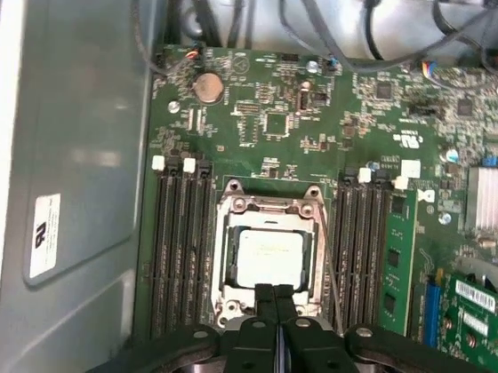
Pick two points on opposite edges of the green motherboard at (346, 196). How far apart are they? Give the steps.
Physical size ≈ 22.5 cm
Edge pixels: (143, 193), (466, 199)
Size in pixels = √((466 − 143)² + (199 − 193)²) = 323 px
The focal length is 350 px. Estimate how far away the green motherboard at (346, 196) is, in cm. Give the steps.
Depth = focal length × physical size / size in pixels = 350 × 22.5 / 323 = 24.4 cm
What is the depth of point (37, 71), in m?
0.12
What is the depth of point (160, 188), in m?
0.24
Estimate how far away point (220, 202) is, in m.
0.24
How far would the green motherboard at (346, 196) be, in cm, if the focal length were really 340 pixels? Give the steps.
Depth = focal length × physical size / size in pixels = 340 × 22.5 / 323 = 23.7 cm
